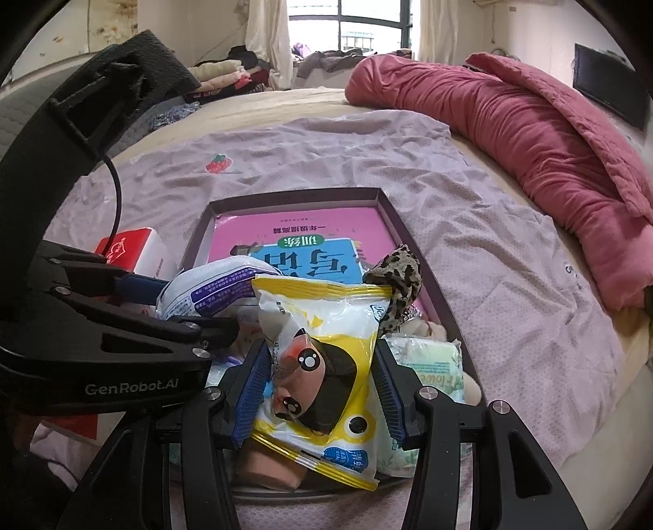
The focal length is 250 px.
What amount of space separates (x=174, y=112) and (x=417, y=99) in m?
1.32

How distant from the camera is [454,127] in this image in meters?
0.62

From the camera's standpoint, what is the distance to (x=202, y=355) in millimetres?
79

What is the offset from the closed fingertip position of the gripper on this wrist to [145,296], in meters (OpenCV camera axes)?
(-0.117, -0.025, 0.006)

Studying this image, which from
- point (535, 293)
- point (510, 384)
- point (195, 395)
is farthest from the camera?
point (535, 293)

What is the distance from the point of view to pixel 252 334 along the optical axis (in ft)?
0.46

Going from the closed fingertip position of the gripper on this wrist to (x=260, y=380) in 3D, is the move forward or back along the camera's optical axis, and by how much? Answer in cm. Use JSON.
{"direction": "back", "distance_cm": 3.1}

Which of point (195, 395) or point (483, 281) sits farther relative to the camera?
point (483, 281)

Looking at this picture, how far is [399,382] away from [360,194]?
27.6 cm

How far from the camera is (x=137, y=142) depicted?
89.5 cm

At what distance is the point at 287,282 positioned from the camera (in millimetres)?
118

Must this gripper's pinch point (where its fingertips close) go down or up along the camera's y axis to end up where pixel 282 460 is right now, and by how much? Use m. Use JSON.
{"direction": "down", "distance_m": 0.056}

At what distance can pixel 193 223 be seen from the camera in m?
0.32

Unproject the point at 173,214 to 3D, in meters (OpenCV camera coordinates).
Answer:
(-0.237, -0.102, 0.341)

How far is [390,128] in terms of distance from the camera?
1.757 ft

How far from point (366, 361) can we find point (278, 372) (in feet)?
0.12

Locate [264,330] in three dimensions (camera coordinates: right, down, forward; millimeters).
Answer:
(-26, 23, 108)

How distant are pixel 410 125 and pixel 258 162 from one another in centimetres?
40.0

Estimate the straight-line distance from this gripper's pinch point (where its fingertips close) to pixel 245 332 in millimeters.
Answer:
47

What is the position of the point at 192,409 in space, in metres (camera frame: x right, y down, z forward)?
(-0.041, 0.041, 0.064)

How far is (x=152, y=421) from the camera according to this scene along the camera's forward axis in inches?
2.25

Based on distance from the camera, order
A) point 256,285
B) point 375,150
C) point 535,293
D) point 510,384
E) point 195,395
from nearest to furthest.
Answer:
point 195,395 < point 256,285 < point 510,384 < point 535,293 < point 375,150

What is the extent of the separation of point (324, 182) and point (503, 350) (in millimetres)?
335

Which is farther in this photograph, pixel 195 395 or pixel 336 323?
pixel 336 323

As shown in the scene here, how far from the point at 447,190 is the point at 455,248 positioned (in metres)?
0.14

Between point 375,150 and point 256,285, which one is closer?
point 256,285

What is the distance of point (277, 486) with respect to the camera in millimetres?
102
